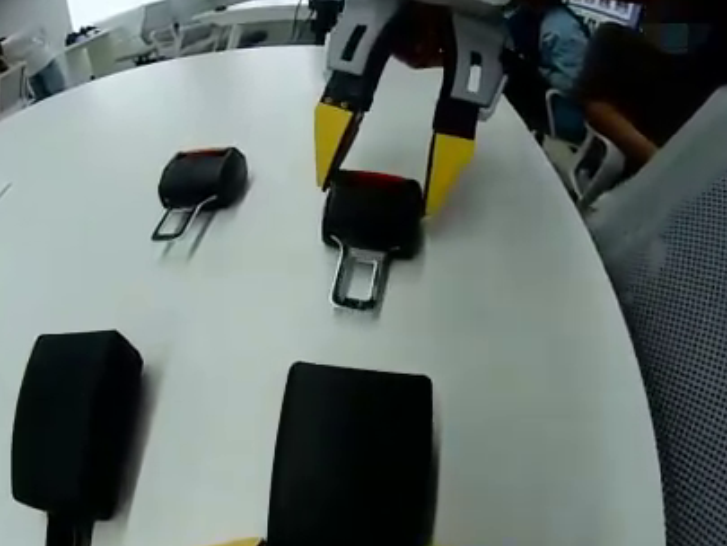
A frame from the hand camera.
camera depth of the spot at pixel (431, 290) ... 19.1 cm
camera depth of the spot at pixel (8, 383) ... 13.1 cm
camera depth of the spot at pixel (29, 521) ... 8.8 cm
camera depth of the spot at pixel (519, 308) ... 18.9 cm
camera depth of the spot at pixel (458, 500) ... 12.1 cm
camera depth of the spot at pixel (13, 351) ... 14.5 cm
